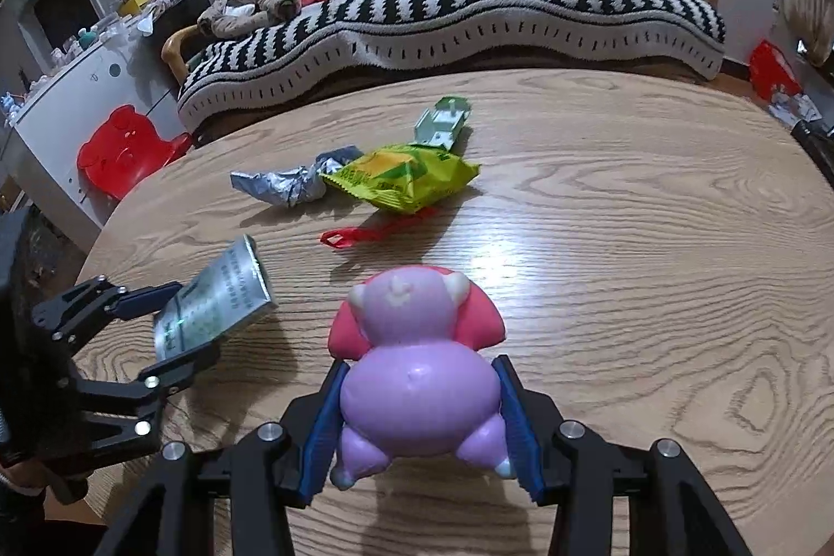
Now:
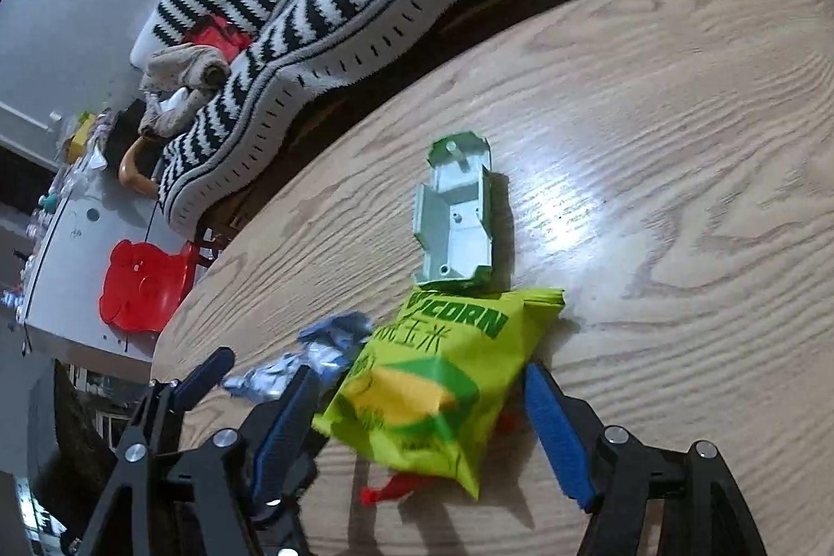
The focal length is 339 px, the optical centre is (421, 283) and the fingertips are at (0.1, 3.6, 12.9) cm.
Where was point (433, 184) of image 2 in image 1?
[432, 116]
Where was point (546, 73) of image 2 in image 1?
[524, 95]
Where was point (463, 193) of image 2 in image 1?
[446, 126]
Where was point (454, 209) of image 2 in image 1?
[438, 132]
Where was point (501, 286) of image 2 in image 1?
[452, 153]
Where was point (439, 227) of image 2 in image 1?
[425, 138]
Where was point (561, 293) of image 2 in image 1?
[478, 167]
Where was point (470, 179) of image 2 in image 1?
[453, 120]
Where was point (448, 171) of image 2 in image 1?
[443, 114]
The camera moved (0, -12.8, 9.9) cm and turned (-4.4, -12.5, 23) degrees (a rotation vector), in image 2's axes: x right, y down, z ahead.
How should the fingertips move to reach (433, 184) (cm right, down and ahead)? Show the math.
Match in image 1: (432, 116)
Lens distortion: too large to triangulate
Depth by eye ≈ 16.1 cm
Right of the camera ≈ 0.6 cm
Down from the camera ≈ -4.9 cm
Offset = (right, down, depth) - fingertips = (0.6, -4.9, 16.1) - (0.1, 3.6, 12.9) = (0.5, -8.5, 3.2) cm
If I closed now, would that point be between the fingertips? no
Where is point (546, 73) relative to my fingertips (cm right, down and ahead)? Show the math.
Match in image 1: (524, 95)
Lens distortion: too large to triangulate
Depth by eye ≈ 16.9 cm
Right of the camera ≈ 7.7 cm
Down from the camera ≈ -13.0 cm
Offset = (right, down, depth) - fingertips = (7.7, -13.0, 16.9) - (0.1, 3.6, 12.9) = (7.6, -16.6, 4.0) cm
If I closed now, would that point be between the fingertips? no
